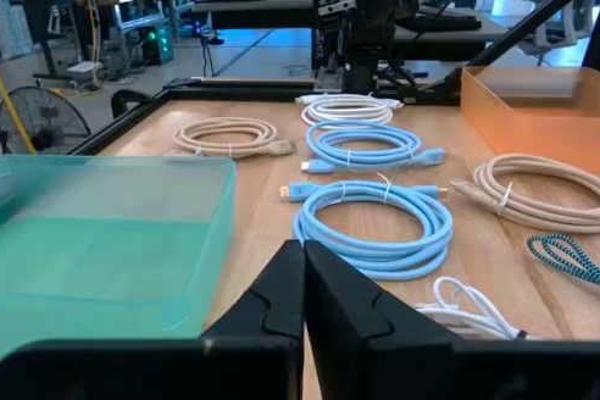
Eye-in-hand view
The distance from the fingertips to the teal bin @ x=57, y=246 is 330 mm.
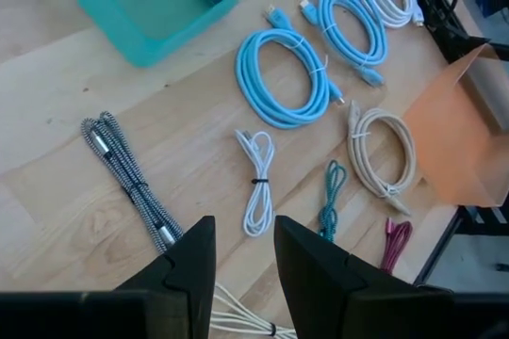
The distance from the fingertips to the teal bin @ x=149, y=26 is 313 mm.
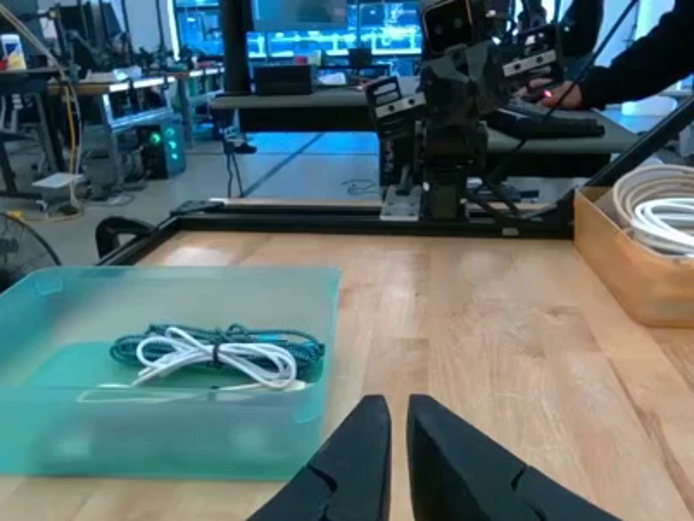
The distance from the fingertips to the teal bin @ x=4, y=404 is 274 mm.
